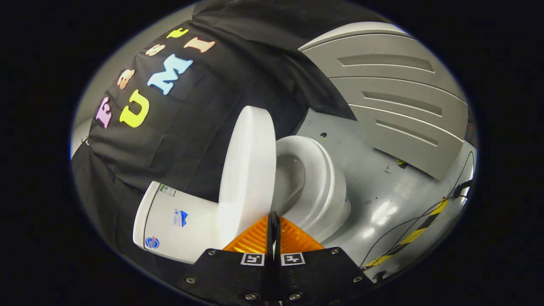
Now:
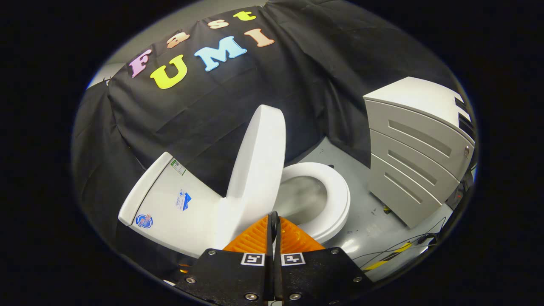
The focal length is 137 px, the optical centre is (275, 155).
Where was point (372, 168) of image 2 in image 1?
[361, 120]
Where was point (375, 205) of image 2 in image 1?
[386, 161]
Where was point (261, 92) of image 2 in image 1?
[223, 91]
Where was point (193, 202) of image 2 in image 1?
[190, 217]
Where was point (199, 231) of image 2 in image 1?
[205, 242]
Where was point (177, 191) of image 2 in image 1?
[172, 210]
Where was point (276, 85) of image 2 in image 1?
[233, 80]
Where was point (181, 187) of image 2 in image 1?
[175, 207]
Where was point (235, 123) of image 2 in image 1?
[213, 129]
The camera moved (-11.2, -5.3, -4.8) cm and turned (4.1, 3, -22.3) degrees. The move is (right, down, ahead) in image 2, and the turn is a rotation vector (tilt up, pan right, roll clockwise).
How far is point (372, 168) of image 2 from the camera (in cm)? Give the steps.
In image 1: (361, 120)
Lens distortion: too large to triangulate
Estimated depth ≈ 53.9 cm
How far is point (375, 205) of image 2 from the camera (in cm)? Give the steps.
In image 1: (386, 161)
Lens distortion: too large to triangulate
Estimated depth ≈ 59.5 cm
